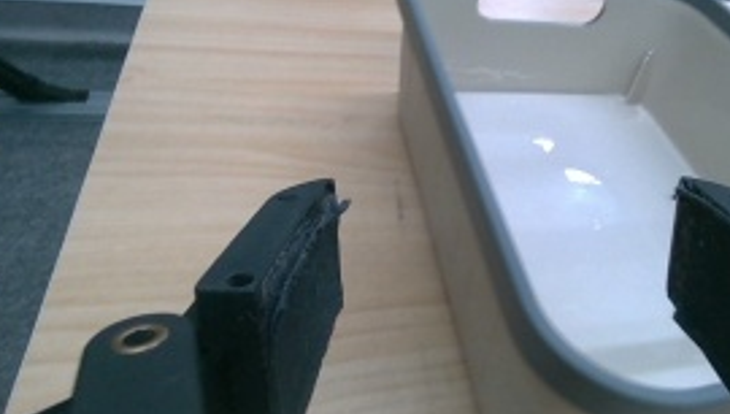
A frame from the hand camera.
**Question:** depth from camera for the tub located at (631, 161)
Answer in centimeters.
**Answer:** around 33.8 cm

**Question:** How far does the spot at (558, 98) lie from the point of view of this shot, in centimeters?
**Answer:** around 37.8 cm

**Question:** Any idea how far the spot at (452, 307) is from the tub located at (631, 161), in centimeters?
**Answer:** around 16.7 cm

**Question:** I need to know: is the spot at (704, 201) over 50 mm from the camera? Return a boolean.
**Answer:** true

